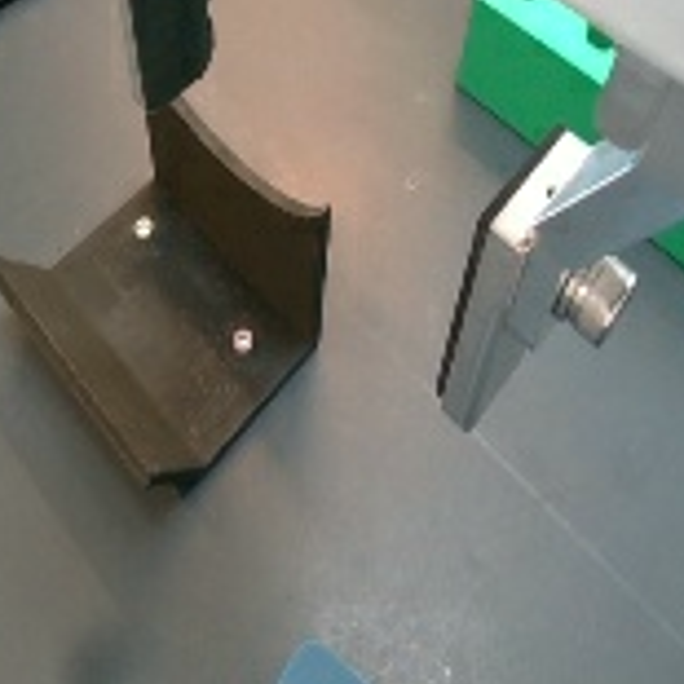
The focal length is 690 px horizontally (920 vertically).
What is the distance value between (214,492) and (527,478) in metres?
0.14

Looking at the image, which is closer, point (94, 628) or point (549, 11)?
point (94, 628)

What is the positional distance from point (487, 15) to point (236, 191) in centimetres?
17.8

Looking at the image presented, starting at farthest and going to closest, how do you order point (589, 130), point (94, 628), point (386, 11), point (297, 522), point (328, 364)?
point (386, 11)
point (589, 130)
point (328, 364)
point (297, 522)
point (94, 628)

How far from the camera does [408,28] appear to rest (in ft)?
1.51

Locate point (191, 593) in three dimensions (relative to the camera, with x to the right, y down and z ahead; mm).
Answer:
(-63, 79, 285)

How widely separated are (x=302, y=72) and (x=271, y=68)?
0.02m

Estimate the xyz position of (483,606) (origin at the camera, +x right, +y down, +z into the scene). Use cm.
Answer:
(5.9, 8.4, 29.6)

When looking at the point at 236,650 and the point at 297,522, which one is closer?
the point at 236,650

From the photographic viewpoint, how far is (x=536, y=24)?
0.39 m

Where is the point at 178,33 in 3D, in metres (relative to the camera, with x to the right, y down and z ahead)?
(-0.037, -0.052, 0.152)

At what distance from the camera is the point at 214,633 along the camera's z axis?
279 millimetres

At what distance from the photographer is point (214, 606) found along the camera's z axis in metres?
0.28

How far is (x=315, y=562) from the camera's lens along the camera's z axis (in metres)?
0.30

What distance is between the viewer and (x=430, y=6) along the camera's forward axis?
47.3 centimetres

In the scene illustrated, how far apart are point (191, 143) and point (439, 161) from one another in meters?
0.15

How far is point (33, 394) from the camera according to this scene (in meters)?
0.32

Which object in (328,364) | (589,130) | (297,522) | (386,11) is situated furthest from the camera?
(386,11)

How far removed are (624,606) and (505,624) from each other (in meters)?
0.05

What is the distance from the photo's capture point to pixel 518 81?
40.7 cm

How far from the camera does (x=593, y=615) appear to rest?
30.0cm

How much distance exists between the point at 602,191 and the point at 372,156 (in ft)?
1.04

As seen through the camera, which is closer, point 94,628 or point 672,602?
point 94,628
